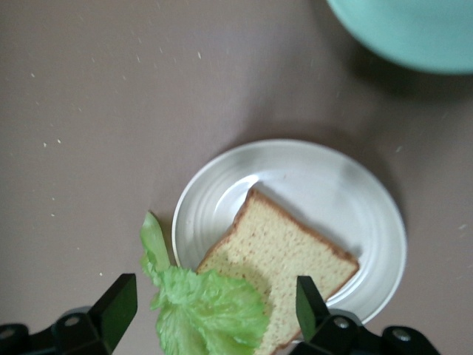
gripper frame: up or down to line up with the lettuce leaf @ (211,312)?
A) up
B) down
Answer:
B)
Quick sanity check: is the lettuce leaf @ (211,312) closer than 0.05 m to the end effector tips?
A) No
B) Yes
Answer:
A)
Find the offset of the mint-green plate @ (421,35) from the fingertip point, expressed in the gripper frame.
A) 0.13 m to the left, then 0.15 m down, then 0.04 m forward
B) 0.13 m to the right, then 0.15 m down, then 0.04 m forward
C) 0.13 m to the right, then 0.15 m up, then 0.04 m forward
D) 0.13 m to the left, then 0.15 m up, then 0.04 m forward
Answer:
C)
